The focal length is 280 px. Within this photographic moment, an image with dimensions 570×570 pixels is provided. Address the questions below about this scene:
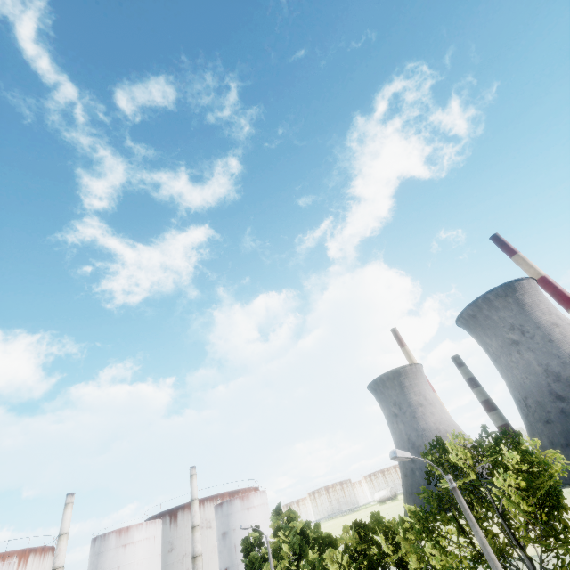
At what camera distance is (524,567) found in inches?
1120

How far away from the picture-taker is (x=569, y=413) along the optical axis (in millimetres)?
62281

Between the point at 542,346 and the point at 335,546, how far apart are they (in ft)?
246

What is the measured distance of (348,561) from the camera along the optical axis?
80.0ft

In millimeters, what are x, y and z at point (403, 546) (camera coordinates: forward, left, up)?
(20312, -8474, -18630)

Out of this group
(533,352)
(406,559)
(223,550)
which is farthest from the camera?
(533,352)

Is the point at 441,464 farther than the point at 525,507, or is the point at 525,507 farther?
the point at 441,464

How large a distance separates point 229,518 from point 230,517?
251 millimetres

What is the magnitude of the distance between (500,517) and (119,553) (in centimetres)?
6959

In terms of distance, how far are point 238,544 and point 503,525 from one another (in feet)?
219

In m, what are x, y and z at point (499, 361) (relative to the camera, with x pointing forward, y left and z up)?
(79.38, -59.66, -21.21)

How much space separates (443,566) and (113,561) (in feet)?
209

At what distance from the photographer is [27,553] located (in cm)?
7838

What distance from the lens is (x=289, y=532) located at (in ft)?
98.9

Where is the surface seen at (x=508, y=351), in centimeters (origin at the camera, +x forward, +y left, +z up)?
(7631, -5998, -1777)

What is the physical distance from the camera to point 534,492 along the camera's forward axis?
12953 mm

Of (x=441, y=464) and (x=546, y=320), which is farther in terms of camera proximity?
(x=546, y=320)

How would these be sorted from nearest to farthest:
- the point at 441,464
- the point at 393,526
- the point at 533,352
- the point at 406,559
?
the point at 441,464, the point at 406,559, the point at 393,526, the point at 533,352

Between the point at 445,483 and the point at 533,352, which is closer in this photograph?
the point at 445,483

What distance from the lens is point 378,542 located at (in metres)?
23.6

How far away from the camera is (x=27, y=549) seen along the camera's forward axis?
78750 mm

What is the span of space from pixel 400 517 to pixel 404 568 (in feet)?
17.6

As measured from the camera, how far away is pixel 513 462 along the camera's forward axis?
1488 centimetres
